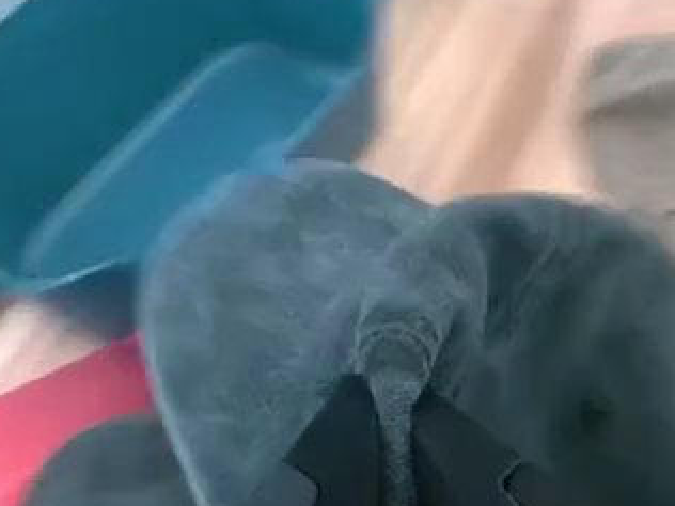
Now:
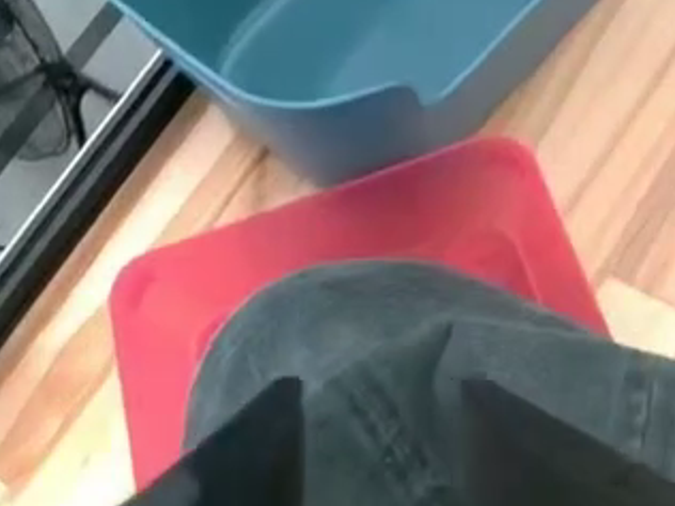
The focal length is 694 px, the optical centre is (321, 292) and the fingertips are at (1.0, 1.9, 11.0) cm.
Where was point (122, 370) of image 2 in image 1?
out of view
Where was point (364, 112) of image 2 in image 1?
[112, 283]
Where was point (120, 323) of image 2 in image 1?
out of view
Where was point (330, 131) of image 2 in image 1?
[99, 300]
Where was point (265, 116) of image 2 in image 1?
[49, 294]
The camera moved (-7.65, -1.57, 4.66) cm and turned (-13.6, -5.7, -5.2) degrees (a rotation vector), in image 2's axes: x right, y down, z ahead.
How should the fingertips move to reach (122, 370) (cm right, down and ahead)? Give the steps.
Match in image 1: out of view, so can't triangulate
Depth ≈ 28.1 cm
Right of the camera = (x − centre x) × depth / focal length = (122 − 321) × 28.1 / 694 = -8.1 cm
Down from the camera = (y − centre y) × depth / focal length = (370 − 292) × 28.1 / 694 = 3.2 cm
Offset = (right, down, depth) − fingertips = (-8.1, 3.2, 28.1) − (1.0, 1.9, 11.0) = (-9.1, 1.3, 17.1) cm
If I closed now, would that point be between the fingertips? no
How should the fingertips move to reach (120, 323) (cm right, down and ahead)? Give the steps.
Match in image 1: out of view, so can't triangulate
Depth ≈ 29.0 cm
Right of the camera = (x − centre x) × depth / focal length = (120 − 321) × 29.0 / 694 = -8.4 cm
Down from the camera = (y − centre y) × depth / focal length = (323 − 292) × 29.0 / 694 = 1.3 cm
Offset = (right, down, depth) − fingertips = (-8.4, 1.3, 29.0) − (1.0, 1.9, 11.0) = (-9.4, -0.6, 18.0) cm
If I closed now, would that point be between the fingertips? no
